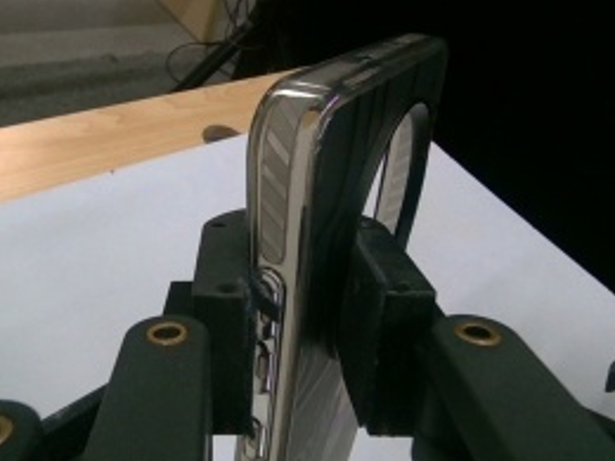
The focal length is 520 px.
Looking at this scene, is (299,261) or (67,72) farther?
(67,72)

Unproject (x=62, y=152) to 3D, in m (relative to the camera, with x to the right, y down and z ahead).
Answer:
(-0.224, -0.072, 0.447)

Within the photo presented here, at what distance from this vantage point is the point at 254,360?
85 millimetres

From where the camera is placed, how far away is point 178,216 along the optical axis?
1.388 ft

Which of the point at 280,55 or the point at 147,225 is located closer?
the point at 147,225

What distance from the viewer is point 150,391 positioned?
0.196ft

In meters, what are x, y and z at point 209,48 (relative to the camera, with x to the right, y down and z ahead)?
(-0.387, -0.714, 2.002)

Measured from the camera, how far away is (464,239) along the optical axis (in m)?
0.555

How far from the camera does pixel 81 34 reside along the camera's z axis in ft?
5.738

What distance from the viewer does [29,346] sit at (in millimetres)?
301

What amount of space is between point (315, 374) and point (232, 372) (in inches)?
0.83

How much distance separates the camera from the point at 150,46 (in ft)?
6.084

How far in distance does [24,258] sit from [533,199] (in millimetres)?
1012

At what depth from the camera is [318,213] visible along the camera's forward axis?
0.260 feet

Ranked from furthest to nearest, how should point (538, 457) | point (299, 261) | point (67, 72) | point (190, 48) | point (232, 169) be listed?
1. point (190, 48)
2. point (67, 72)
3. point (232, 169)
4. point (299, 261)
5. point (538, 457)

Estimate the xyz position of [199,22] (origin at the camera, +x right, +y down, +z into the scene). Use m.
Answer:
(-0.425, -0.818, 2.004)

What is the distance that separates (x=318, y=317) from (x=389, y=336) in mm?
14

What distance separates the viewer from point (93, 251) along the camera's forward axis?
14.44 inches

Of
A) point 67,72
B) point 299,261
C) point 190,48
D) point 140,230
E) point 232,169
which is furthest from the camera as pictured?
point 190,48

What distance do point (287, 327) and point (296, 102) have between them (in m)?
0.035

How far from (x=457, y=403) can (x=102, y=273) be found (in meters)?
0.336

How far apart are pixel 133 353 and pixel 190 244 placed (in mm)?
350
